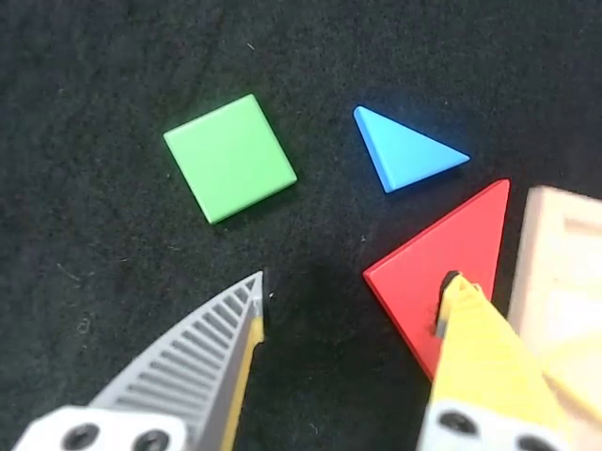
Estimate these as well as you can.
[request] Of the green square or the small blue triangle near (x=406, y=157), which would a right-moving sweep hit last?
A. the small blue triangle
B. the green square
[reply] A
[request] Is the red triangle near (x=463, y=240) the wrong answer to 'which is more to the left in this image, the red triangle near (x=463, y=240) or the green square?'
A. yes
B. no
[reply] A
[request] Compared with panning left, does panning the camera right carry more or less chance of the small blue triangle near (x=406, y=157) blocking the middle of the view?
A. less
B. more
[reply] B
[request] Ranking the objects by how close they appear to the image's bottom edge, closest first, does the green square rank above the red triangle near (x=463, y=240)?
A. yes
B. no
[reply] B
